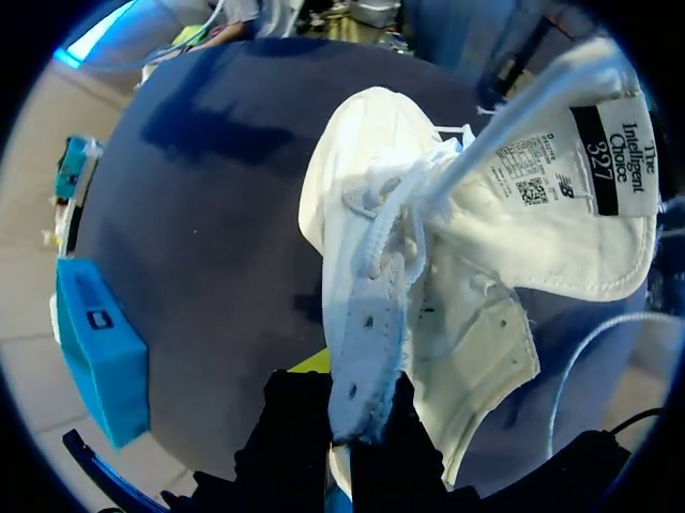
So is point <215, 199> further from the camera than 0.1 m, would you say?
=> Yes.
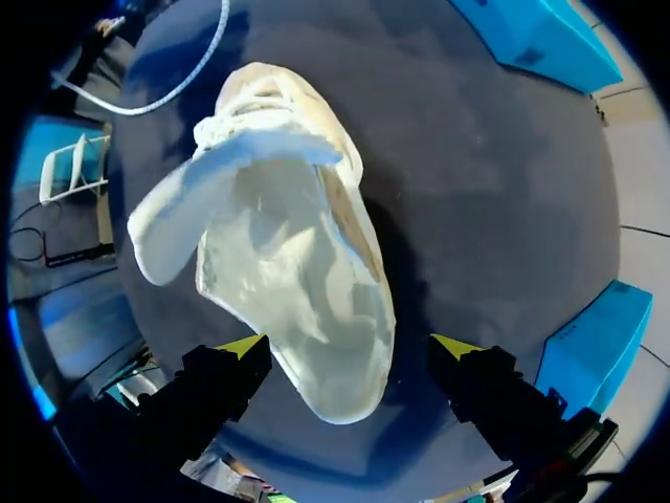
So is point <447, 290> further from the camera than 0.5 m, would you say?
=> No.
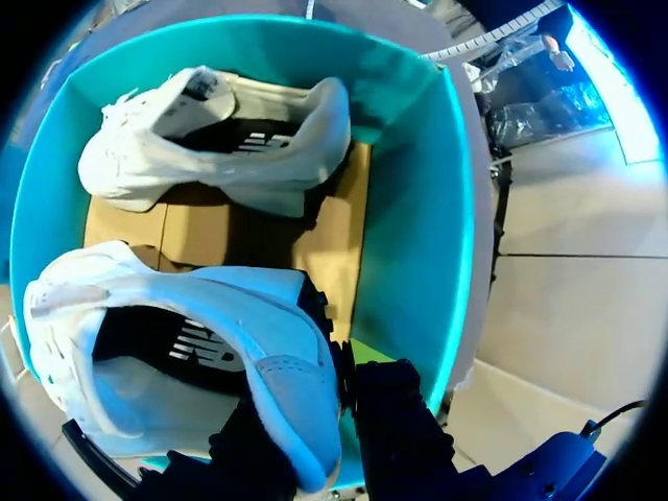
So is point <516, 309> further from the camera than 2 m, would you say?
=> No.
